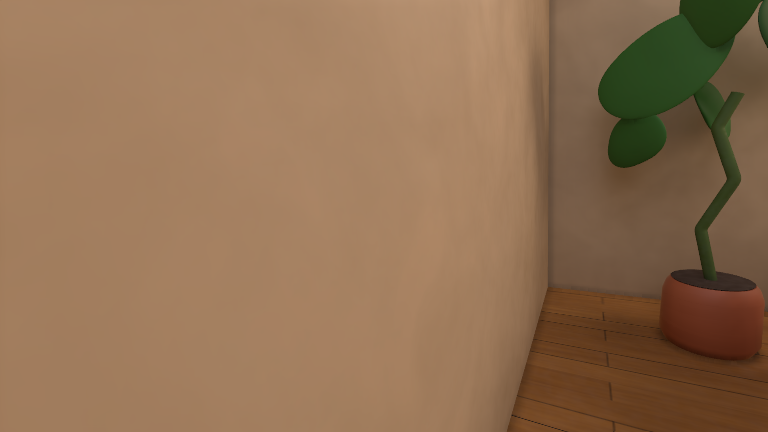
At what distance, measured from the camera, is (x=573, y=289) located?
101.65 inches

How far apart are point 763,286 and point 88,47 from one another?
3.112m

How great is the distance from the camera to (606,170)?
235.1cm

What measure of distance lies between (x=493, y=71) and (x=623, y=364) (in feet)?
5.120

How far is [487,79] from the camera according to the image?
3.147 ft

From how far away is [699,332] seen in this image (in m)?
1.662

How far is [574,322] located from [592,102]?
1.461m

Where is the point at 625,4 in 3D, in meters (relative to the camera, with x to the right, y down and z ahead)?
(1.517, -1.329, 2.153)

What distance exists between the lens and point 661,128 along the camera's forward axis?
1.747m

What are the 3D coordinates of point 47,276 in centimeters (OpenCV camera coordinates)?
(-17.8, 3.2, 18.1)

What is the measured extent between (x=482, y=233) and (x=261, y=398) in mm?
754

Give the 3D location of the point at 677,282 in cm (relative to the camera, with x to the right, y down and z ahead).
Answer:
(150.4, 34.1, 175.6)

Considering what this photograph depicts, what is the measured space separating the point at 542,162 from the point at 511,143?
105.2cm

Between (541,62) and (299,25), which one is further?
(541,62)

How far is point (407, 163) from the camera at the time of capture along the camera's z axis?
542mm

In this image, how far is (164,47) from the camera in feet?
0.751

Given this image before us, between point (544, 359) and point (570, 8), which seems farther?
point (570, 8)

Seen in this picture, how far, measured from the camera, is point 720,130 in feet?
5.328

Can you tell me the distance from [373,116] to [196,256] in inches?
11.30

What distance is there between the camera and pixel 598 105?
2311 mm

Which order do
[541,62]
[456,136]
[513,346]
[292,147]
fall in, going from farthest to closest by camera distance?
[541,62] → [513,346] → [456,136] → [292,147]

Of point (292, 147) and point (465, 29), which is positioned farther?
point (465, 29)

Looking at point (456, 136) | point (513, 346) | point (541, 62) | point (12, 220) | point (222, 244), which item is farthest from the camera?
point (541, 62)
